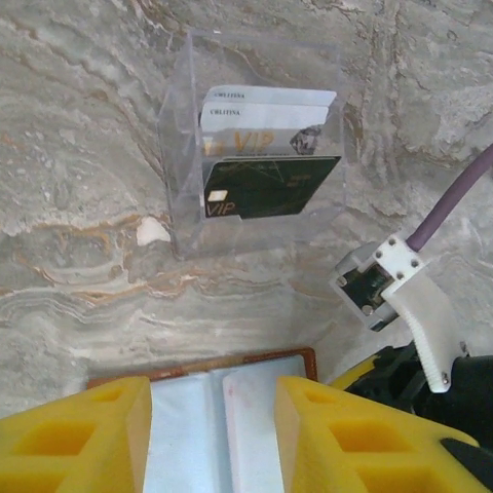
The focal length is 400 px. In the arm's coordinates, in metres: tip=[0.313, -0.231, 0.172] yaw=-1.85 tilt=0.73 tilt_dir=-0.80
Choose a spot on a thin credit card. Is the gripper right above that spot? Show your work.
Thin credit card: pixel (247, 187)
Going straight down, the gripper lands at: (104, 350)
Gap right in the picture ≈ 0.074 m
Gap up in the picture ≈ 0.096 m
Picture right, in the arm's axes = (cos(yaw), sin(yaw)) = (cos(-1.85), sin(-1.85)) = (-0.276, -0.961)
Picture up, in the arm's axes = (-sin(yaw), cos(yaw)) = (0.961, -0.276)
Move = gap right * picture right + gap up * picture up = 0.074 * (-0.276, -0.961) + 0.096 * (0.961, -0.276) = (0.072, -0.098) m
Goal = tip + move = (0.313, -0.231) + (0.072, -0.098) = (0.385, -0.329) m
Distance to move = sqrt(0.072^2 + (-0.098)^2) = 0.122 m
Lined up (within 0.02 m)? 0.122 >= 0.02, so no
